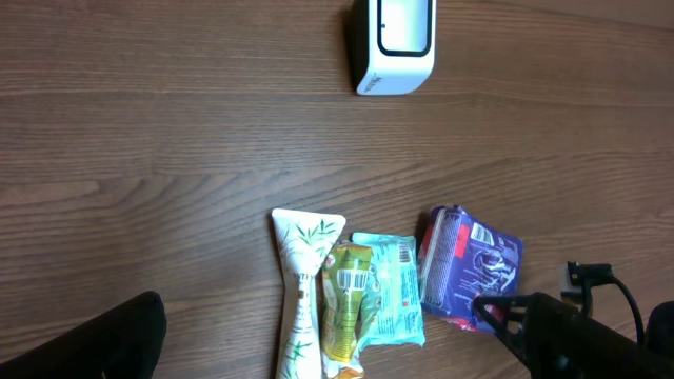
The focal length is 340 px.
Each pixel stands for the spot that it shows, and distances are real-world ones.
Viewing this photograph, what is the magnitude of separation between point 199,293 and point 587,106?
68.2 centimetres

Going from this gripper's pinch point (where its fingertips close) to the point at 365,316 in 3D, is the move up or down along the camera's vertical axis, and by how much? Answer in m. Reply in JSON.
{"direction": "down", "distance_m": 0.095}

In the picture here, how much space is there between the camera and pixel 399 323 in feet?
1.223

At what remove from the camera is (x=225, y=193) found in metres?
0.366

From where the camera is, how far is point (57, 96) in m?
0.324

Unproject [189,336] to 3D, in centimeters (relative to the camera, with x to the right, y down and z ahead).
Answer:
(-14.8, 14.4, 33.6)

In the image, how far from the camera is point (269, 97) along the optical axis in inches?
15.64

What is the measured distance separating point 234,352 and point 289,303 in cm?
7.5

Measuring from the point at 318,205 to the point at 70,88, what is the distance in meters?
0.274

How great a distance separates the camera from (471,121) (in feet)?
1.641

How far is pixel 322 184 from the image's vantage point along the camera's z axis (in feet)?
1.333

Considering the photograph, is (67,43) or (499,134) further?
(499,134)

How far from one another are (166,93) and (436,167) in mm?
341

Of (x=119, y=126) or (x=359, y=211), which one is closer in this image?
(x=119, y=126)

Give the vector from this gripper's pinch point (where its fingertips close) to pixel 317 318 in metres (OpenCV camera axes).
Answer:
(-0.020, 0.096, 0.252)

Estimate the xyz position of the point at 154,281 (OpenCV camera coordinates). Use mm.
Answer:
(-180, 89, 332)

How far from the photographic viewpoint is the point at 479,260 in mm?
397

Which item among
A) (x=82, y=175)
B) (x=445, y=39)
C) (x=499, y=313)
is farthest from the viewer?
(x=445, y=39)

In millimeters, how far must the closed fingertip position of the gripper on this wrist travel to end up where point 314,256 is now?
264

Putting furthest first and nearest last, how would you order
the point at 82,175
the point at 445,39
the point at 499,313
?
1. the point at 445,39
2. the point at 499,313
3. the point at 82,175

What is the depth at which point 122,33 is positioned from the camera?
351 mm

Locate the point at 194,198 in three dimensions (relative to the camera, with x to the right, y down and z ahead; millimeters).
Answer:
(-150, 8, 355)

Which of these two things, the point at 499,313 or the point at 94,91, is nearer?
the point at 94,91

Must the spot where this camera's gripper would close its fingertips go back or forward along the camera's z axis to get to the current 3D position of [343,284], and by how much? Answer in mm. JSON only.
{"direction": "forward", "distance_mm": 247}

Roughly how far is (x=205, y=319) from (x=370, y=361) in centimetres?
19.3

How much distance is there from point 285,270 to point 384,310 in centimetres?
11.5

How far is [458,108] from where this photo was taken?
49.4cm
